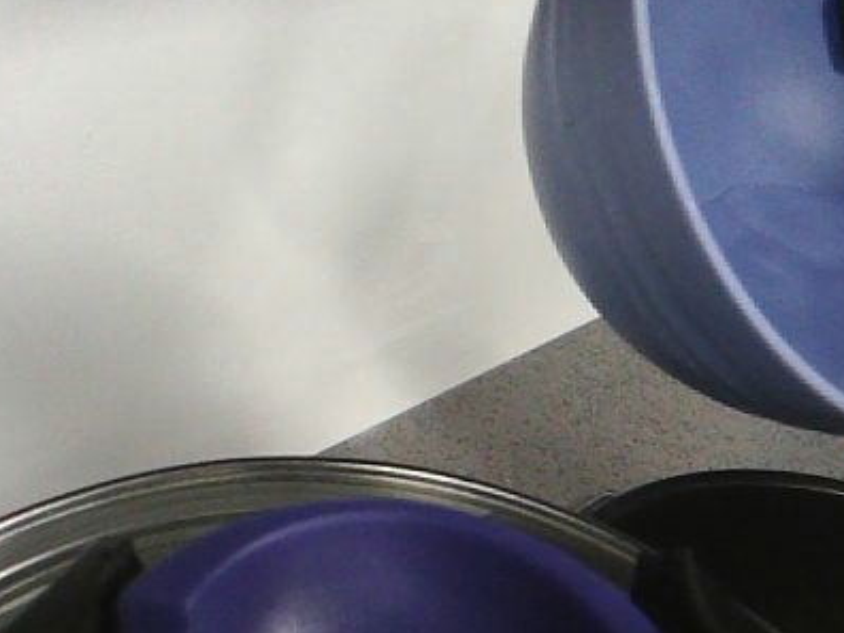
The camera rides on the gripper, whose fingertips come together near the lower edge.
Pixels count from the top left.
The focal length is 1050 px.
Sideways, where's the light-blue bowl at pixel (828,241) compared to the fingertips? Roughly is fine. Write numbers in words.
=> Right: eleven centimetres.
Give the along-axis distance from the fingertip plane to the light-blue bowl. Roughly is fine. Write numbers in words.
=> Fourteen centimetres.
